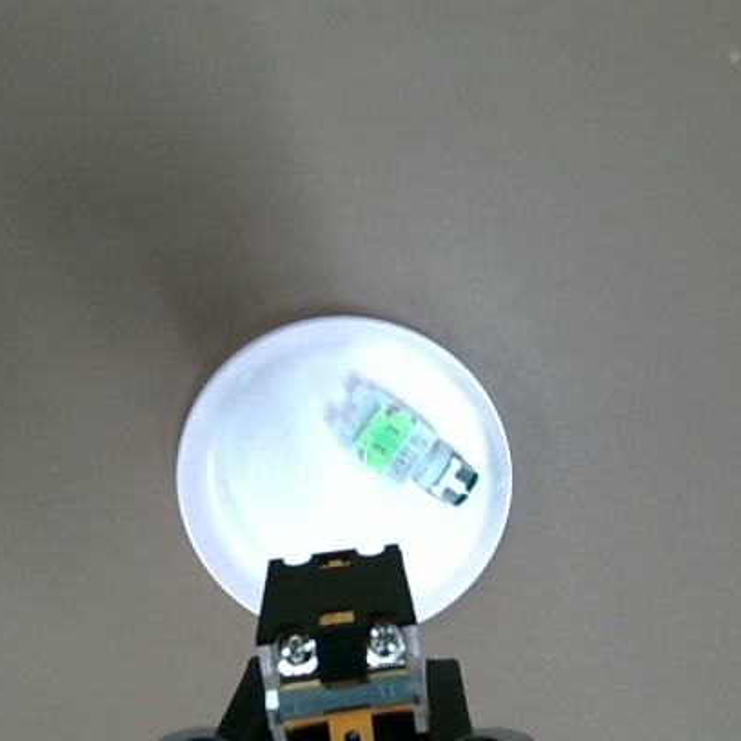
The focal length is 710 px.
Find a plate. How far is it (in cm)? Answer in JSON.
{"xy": [273, 489], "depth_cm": 40.1}
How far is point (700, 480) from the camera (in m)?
0.418
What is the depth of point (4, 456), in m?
0.392
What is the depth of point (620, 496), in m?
0.418
